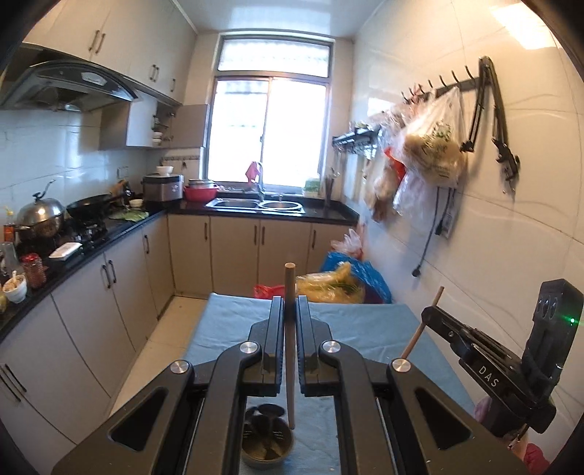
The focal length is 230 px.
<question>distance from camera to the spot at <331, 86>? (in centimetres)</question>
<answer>I'd estimate 175 centimetres.</answer>
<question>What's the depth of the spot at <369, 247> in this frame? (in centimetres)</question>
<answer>The spot at <369, 247> sits about 138 centimetres away.</answer>
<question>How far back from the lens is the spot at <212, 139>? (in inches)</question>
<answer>It's about 78 inches away.</answer>
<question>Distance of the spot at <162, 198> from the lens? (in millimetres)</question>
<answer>Close to 1411 millimetres.</answer>
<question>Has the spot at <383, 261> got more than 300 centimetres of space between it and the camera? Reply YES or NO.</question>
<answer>NO.</answer>
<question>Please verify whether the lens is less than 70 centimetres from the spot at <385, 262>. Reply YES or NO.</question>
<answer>NO.</answer>
